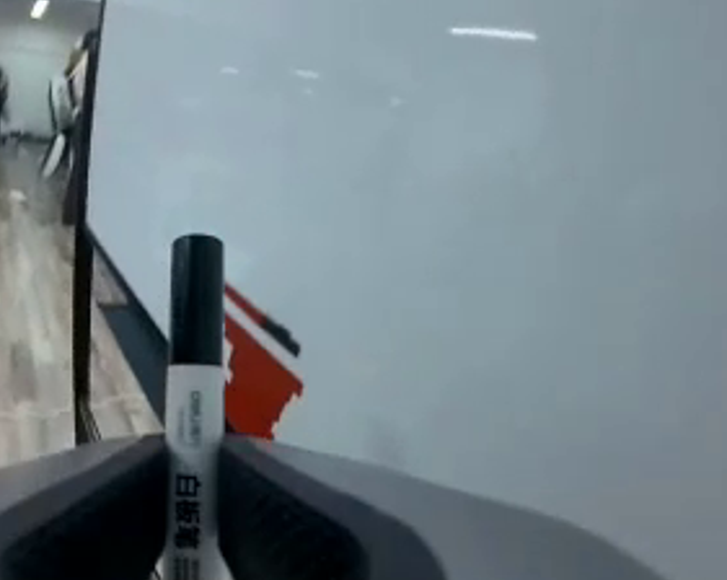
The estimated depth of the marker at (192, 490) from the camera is 0.101m.
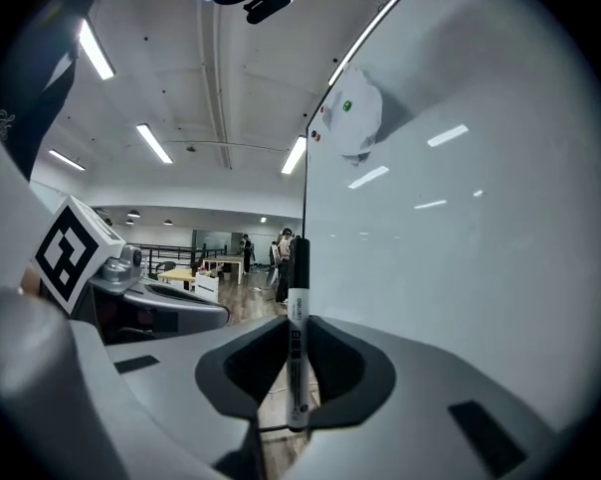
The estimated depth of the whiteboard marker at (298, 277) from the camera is 0.113m.
